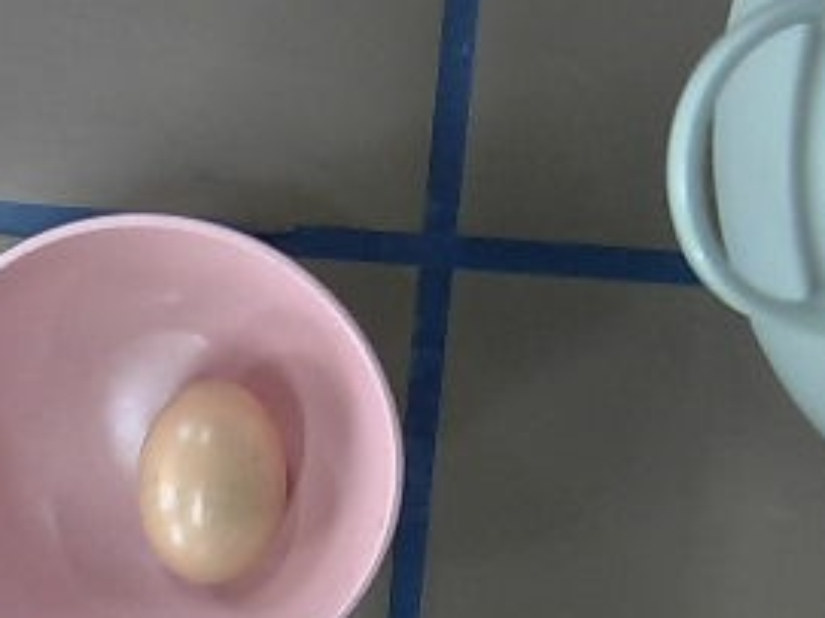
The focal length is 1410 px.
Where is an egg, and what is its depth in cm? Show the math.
Pixel: (217, 476)
Edges: (214, 379), (214, 586)
Span in the image = 586 - 379 = 207 px
Physical span: about 6.0 cm
Distance from the camera = focal length * physical span / span in the image = 1410 * 6.0 / 207 = 40.9 cm
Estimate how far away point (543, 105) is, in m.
0.40
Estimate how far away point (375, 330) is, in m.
0.42
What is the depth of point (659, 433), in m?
0.42
